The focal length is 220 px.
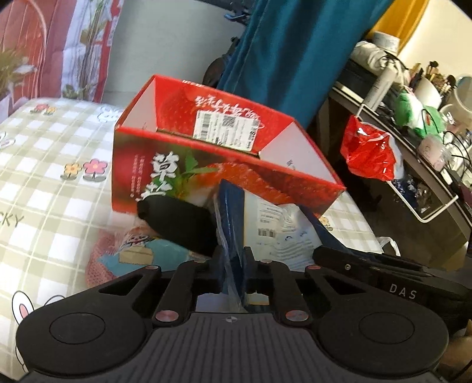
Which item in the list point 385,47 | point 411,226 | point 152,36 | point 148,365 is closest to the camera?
point 148,365

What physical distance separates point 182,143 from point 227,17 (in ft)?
4.739

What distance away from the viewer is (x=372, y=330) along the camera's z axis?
0.045 meters

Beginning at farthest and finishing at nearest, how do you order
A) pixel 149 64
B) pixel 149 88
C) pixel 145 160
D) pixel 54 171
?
1. pixel 149 64
2. pixel 149 88
3. pixel 54 171
4. pixel 145 160

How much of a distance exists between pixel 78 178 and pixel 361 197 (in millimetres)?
1011

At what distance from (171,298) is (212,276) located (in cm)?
2.9

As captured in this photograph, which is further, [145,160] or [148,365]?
[145,160]

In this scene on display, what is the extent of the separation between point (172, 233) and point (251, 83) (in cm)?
46.9

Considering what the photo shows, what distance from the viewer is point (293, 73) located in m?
0.478

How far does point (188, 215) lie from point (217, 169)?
59 millimetres

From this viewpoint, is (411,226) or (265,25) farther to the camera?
(411,226)

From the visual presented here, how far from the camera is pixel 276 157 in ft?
1.417

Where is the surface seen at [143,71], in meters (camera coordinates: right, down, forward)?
(-0.783, -1.128, 1.588)

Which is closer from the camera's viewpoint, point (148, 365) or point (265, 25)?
point (148, 365)

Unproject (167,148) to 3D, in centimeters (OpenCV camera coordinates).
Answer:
(-6.5, -5.0, 20.9)

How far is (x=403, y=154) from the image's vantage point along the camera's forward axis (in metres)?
0.419

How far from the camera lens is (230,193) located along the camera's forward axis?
209 mm

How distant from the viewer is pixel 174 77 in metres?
1.738

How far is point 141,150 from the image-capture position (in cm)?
20.5

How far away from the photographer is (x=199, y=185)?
0.249 meters

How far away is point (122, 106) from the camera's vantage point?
1.484 m

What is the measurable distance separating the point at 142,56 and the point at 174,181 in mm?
1863

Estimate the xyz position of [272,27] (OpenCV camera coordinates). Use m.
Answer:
(0.095, -0.406, 0.399)
